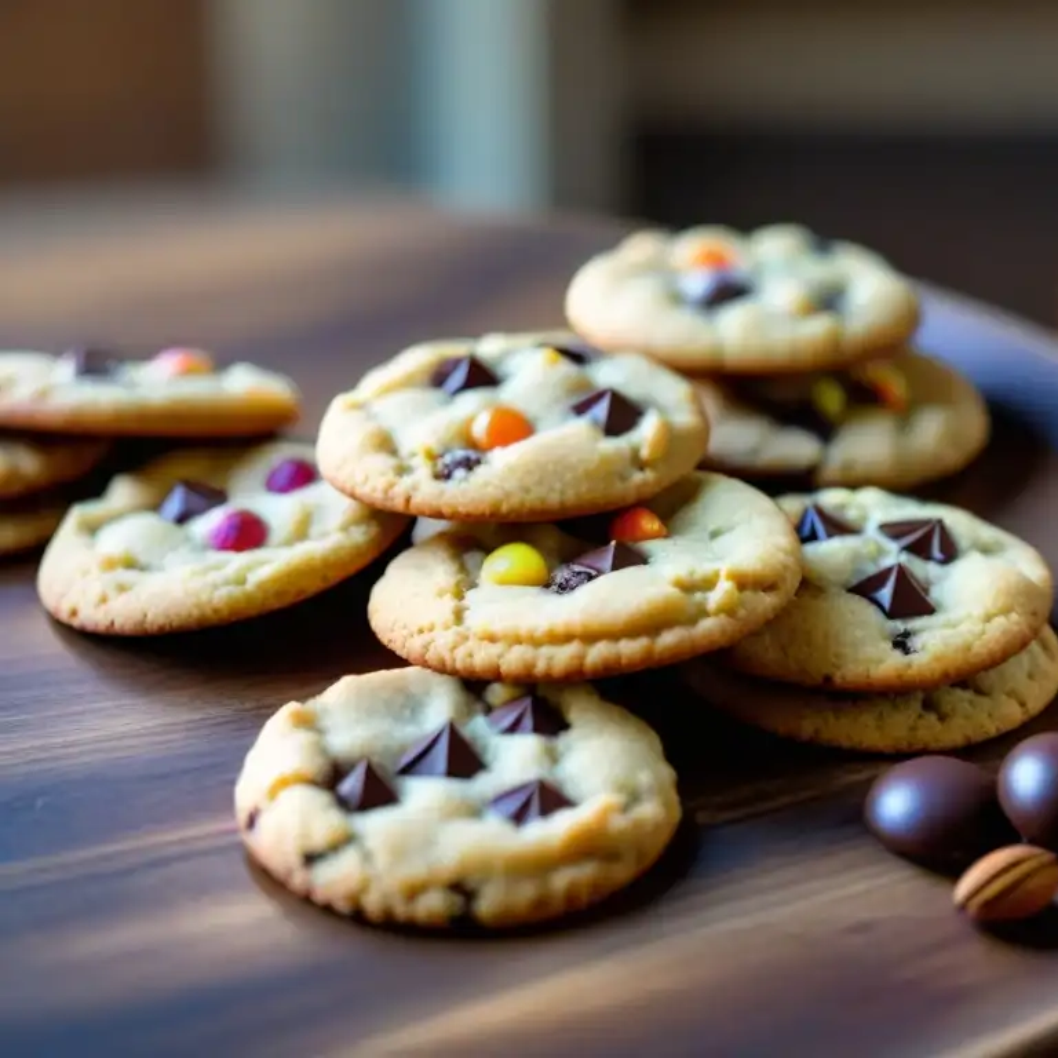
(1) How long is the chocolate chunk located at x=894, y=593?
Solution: Approx. 14 mm
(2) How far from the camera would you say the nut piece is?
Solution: Approx. 396 mm
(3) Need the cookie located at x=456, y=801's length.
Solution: Approx. 68 mm
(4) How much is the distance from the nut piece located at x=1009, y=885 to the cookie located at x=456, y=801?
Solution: Approx. 85 mm
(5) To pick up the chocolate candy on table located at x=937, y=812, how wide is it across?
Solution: Approx. 23 mm
